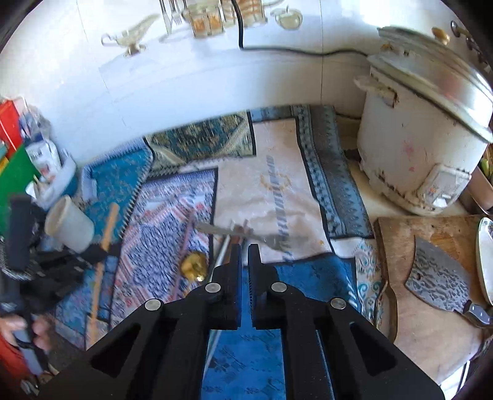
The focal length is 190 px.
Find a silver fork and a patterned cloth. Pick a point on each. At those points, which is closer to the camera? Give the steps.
Silver fork: at (278, 242), depth ≈ 25.7 cm
Patterned cloth: at (228, 135), depth ≈ 38.8 cm
Depths: 25.7 < 38.8
Closer: silver fork
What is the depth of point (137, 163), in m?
0.427
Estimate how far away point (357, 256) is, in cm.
22.1
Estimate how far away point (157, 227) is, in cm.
30.2
